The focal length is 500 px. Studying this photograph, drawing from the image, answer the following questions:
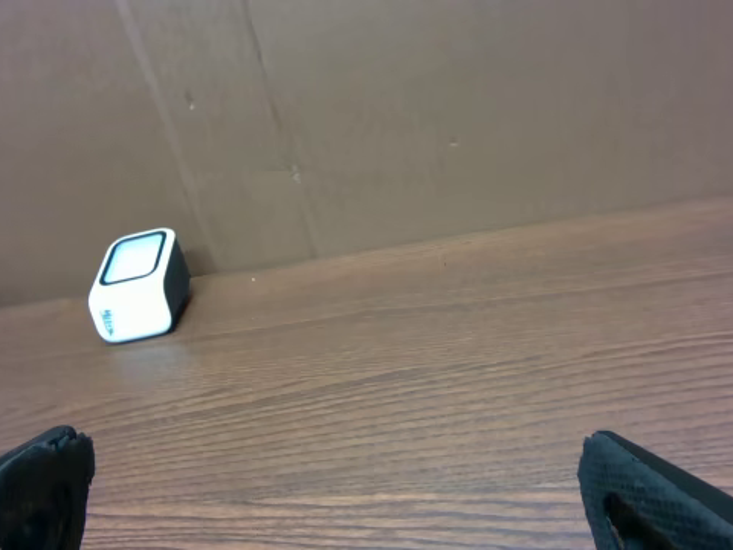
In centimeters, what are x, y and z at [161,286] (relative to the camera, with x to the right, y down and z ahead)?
(-22.5, 1.3, 53.3)

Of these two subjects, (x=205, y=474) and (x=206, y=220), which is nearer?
(x=205, y=474)

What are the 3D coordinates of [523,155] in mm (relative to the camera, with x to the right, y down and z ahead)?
(178, -137, 572)

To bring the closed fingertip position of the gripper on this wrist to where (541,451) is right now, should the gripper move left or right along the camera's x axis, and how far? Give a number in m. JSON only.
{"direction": "right", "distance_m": 0.112}

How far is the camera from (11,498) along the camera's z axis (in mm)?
71

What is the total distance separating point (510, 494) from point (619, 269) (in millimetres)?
276

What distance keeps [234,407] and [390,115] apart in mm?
358

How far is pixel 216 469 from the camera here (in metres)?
0.352

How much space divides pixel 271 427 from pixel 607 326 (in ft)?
0.913

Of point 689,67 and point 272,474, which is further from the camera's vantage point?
point 689,67

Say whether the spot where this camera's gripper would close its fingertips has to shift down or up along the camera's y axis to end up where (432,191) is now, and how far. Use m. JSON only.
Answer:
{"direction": "up", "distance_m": 0.135}

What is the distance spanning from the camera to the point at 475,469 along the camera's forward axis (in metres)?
0.308

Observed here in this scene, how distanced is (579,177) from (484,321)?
245 mm

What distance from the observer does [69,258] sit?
2.318ft

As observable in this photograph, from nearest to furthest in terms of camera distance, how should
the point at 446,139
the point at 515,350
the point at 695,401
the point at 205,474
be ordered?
the point at 695,401 → the point at 205,474 → the point at 515,350 → the point at 446,139

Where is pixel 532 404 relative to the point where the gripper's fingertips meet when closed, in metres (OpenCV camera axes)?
(0.118, 0.055, 0.252)

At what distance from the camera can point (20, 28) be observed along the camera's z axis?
1.828 ft

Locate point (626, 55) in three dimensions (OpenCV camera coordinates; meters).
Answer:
(0.267, -0.225, 0.515)

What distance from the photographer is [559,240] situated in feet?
1.818

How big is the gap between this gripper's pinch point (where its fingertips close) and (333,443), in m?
0.271

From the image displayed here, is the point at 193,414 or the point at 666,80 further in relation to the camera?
the point at 666,80

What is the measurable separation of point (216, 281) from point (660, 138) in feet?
1.819

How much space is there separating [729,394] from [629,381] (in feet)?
0.180

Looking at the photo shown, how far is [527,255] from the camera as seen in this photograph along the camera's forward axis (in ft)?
1.765

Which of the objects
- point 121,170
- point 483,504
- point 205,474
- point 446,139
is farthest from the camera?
point 121,170

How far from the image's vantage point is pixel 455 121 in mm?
561

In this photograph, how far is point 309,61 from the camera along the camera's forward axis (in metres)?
0.545
